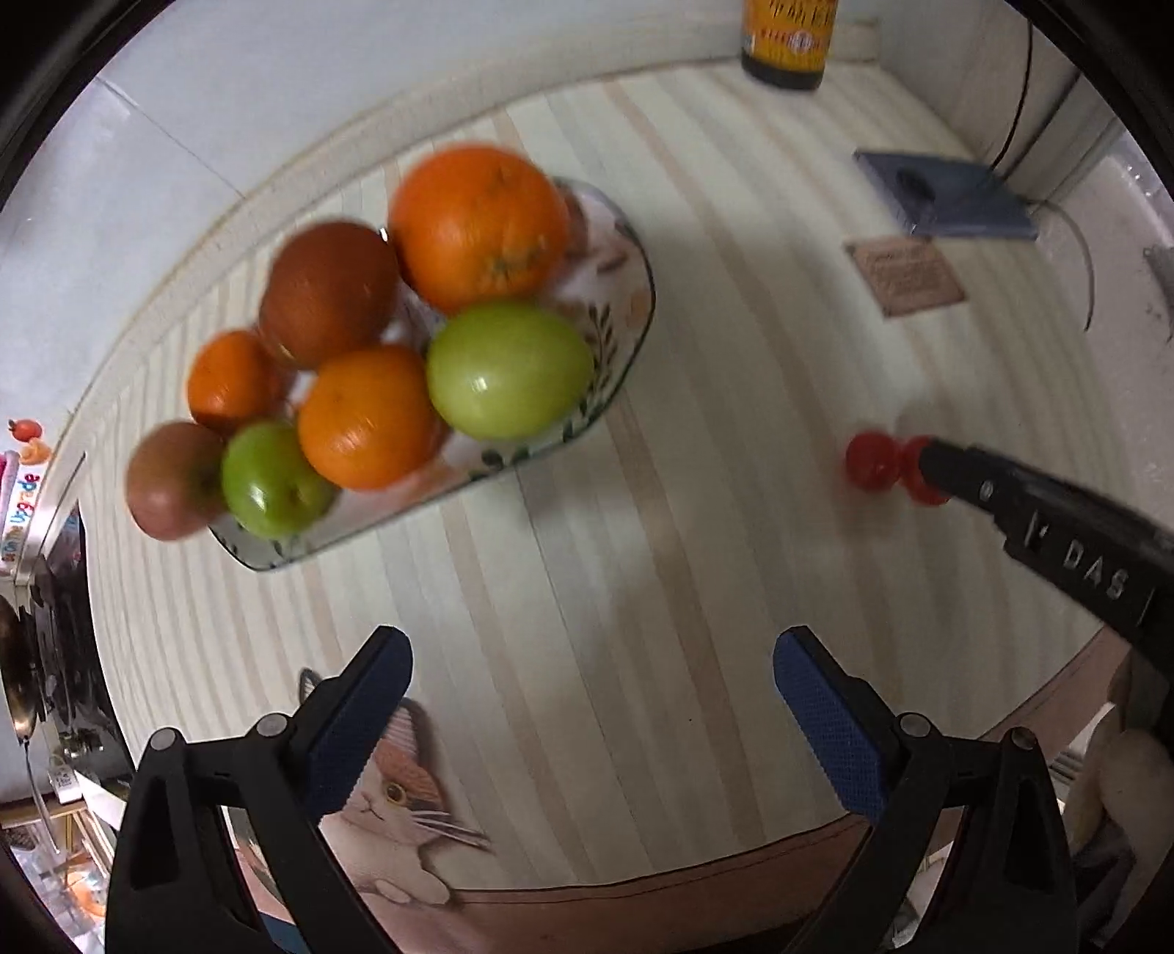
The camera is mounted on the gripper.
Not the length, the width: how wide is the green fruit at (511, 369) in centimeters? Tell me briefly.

The green fruit at (511, 369): about 5.8 cm.

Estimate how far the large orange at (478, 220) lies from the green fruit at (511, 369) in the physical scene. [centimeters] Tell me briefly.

It's about 5.6 cm.

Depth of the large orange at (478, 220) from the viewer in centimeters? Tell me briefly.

It's 13.1 cm away.

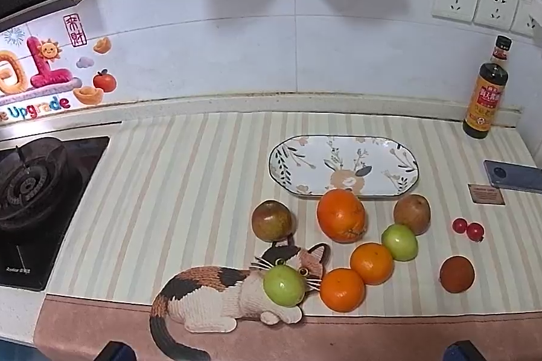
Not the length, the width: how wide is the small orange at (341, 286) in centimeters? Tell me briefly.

The small orange at (341, 286): about 6.4 cm.

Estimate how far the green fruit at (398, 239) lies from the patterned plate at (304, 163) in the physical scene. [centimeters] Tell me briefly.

It's about 24.6 cm.

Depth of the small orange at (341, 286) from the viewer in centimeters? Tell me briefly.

It's 50.5 cm away.

